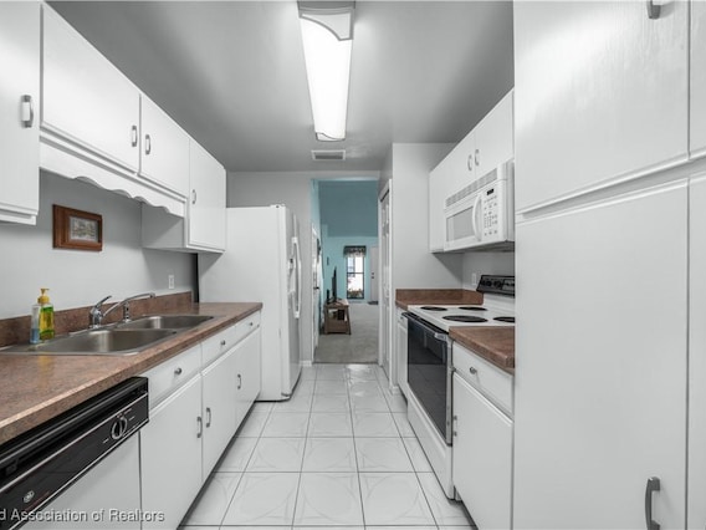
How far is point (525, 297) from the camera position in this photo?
109 centimetres

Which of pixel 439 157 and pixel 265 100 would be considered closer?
pixel 265 100

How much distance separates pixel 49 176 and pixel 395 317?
2669mm

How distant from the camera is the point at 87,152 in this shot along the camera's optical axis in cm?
124

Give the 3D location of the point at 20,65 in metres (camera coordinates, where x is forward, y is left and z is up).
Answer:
(0.95, 1.03, 0.61)

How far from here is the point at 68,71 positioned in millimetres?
1139

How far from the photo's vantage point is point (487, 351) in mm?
1265

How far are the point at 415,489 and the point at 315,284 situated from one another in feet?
10.4

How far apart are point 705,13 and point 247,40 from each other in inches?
71.3

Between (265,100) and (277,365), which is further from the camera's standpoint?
(277,365)

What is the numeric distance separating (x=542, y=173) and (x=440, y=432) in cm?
142

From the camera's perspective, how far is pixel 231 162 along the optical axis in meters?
3.74

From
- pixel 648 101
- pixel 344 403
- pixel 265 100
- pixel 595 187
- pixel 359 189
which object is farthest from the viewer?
pixel 359 189

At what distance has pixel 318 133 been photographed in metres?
2.84

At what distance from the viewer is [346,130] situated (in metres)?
2.94

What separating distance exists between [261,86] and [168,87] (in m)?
0.64

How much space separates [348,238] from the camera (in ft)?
37.4

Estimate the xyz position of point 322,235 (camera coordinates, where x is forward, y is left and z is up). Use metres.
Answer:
(10.02, 0.97, 0.90)

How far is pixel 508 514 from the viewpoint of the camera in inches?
46.1

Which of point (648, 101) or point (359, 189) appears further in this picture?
point (359, 189)

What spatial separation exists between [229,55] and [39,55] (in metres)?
1.01

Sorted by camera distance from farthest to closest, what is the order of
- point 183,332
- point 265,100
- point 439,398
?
point 265,100, point 439,398, point 183,332

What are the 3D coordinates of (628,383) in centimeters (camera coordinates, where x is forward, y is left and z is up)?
(70, -56, -24)
